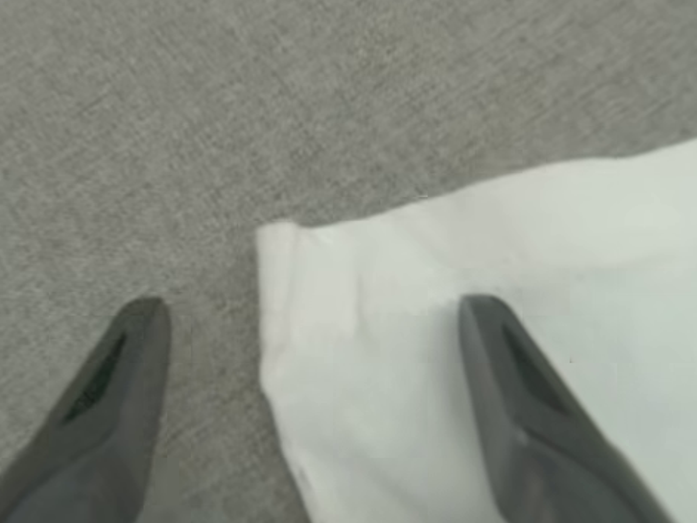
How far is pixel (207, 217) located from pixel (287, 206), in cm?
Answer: 1.3 cm
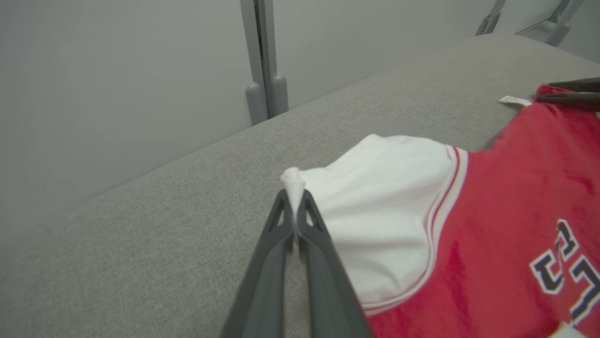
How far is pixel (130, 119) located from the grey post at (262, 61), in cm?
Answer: 30.0 cm
